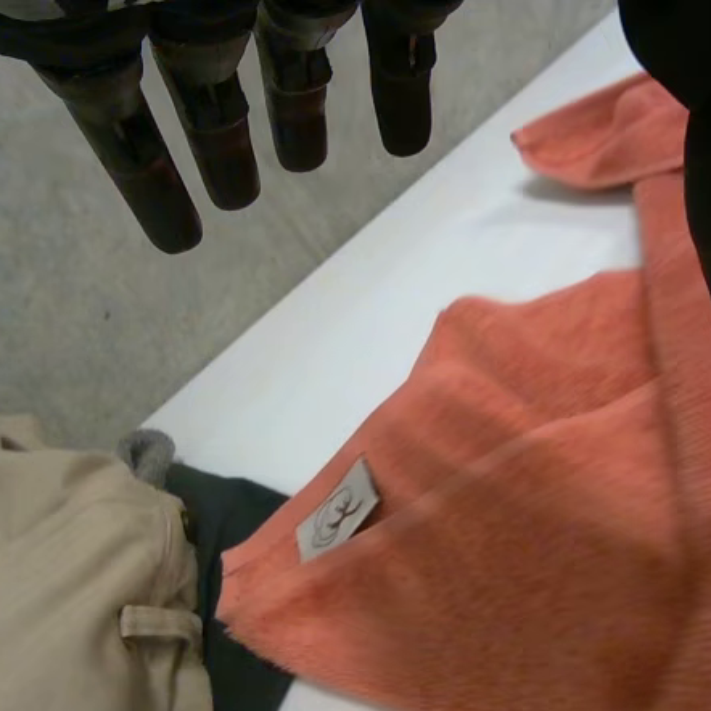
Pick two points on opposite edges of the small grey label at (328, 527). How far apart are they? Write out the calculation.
True span ~ 4.9 cm
Opposite edges: (301, 558), (372, 479)
Span in the image = sqrt((372 - 301)**2 + (558 - 479)**2) = 106 px
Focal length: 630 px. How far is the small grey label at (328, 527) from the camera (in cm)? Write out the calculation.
Distance = focal length * true span / span in the image = 630 * 4.9 / 106 = 29.1 cm
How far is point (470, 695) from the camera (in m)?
0.191
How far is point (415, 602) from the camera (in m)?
0.223
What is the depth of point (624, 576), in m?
0.179
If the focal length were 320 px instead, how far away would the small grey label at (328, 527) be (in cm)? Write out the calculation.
Distance = focal length * true span / span in the image = 320 * 4.9 / 106 = 14.8 cm
